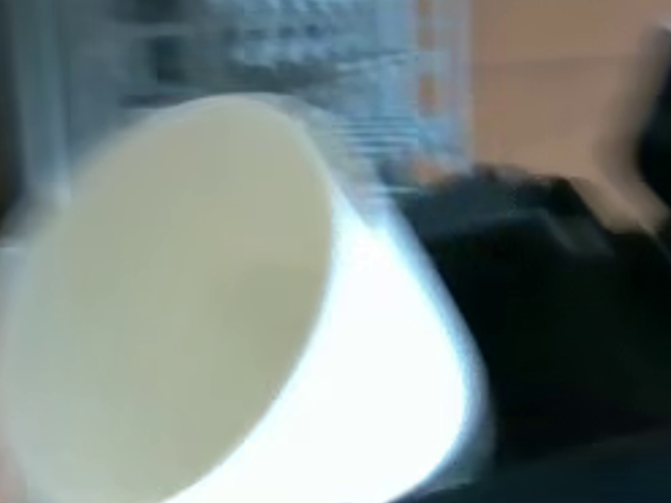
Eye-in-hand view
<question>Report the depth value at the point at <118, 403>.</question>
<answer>It's about 5.3 inches away.</answer>
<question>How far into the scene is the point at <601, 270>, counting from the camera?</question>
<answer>The point at <601, 270> sits about 8.5 inches away.</answer>
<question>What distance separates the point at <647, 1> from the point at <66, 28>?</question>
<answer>Looks like 27.0 inches.</answer>
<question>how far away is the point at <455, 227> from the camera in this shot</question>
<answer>Roughly 8.8 inches.</answer>
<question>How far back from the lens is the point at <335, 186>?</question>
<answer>Approximately 5.1 inches.</answer>
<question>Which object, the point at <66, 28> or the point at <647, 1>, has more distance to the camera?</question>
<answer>The point at <647, 1> sits farther back.</answer>
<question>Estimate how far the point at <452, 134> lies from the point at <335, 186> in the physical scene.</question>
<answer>Straight line: 25.6 inches.</answer>
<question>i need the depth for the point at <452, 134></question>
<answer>Estimated at 30.2 inches.</answer>
